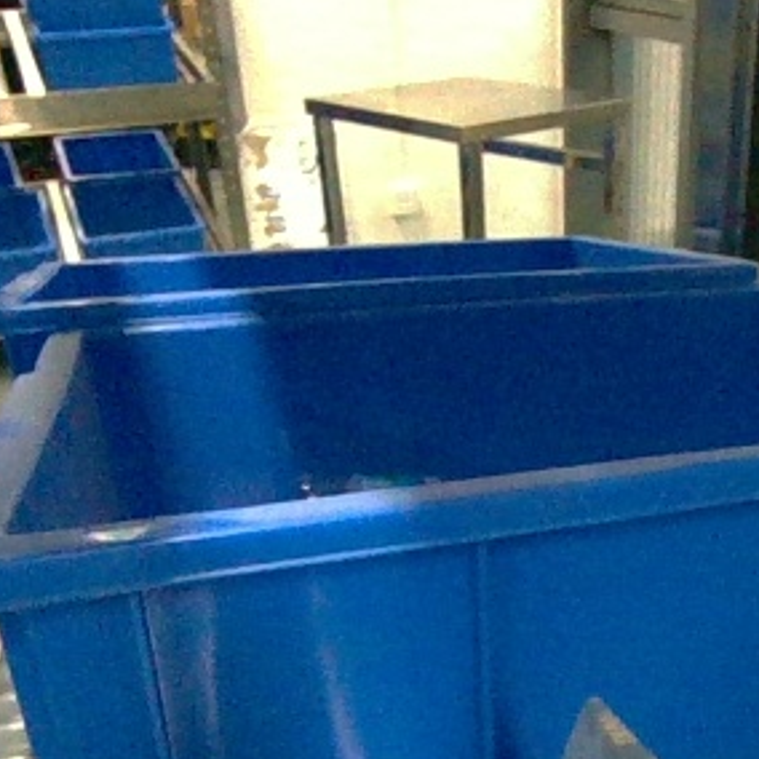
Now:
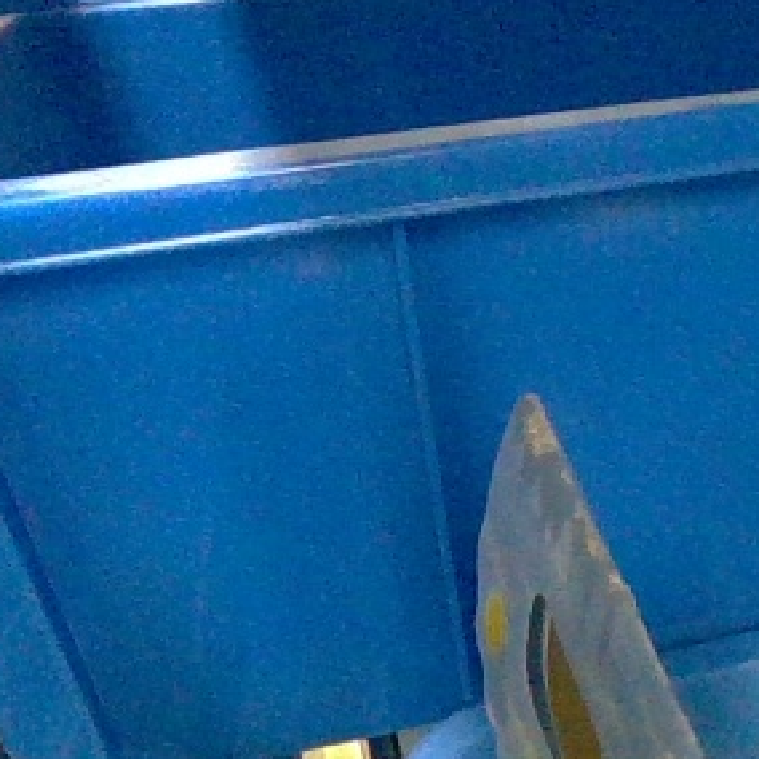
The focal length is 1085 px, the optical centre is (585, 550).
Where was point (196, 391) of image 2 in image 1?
[323, 663]
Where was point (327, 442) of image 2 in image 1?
[411, 699]
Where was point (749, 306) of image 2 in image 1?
[717, 597]
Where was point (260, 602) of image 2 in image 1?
out of view
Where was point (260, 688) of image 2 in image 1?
out of view
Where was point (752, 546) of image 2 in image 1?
out of view
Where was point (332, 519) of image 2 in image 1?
out of view
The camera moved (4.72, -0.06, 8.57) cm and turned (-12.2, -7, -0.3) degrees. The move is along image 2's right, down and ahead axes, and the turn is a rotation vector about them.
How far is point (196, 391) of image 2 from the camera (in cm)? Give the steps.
Same point in image 1: (323, 663)
Lens distortion: small
Without the rotation = (323, 663) rotated by (12.2, 7, 0.3) degrees = (460, 430)
Shift in x = 460 - 196 = 264 px
Pixels from centre = 460 - 585 = -125 px
Depth = (focal length · move right - pixels from centre · move ahead) / shift = (1085 · 4.72 - (-125) · 8.57) / 264 = (5121.2 - (-1071.25)) / 264 = 6192.45 / 264 = 23.5 cm
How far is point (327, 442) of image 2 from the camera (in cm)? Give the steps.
Same point in image 1: (411, 699)
Lens distortion: small
Without the rotation = (411, 699) rotated by (12.2, 7, 0.3) degrees = (546, 466)
Shift in x = 546 - 327 = 219 px
Pixels from centre = 546 - 585 = -39 px
Depth = (focal length · move right - pixels from centre · move ahead) / shift = (1085 · 4.72 - (-39) · 8.57) / 219 = (5121.2 - (-334.23)) / 219 = 5455.43 / 219 = 24.9 cm
